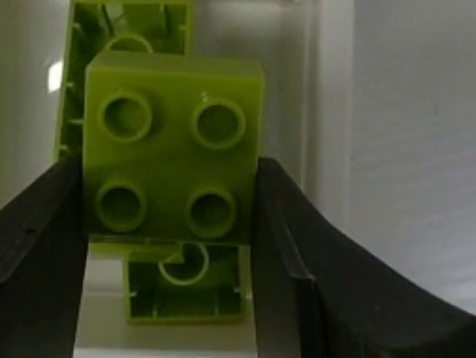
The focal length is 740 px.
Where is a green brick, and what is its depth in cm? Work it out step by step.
Position in the image: (194, 289)
Endpoints: (125, 283), (239, 283)
Apparent size = 239 - 125 = 114 px
Actual size ≈ 3.0 cm
Depth = focal length * actual size / apparent size = 740 * 3.0 / 114 = 19.5 cm
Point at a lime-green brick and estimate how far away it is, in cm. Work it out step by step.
Position in the image: (170, 119)
Endpoints: (83, 145), (258, 151)
Apparent size = sqrt((258 - 83)^2 + (151 - 145)^2) = 175 px
Actual size ≈ 3.2 cm
Depth = focal length * actual size / apparent size = 740 * 3.2 / 175 = 13.5 cm
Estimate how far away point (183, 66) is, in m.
0.136
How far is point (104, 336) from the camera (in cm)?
18.6
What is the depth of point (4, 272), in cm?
8.8
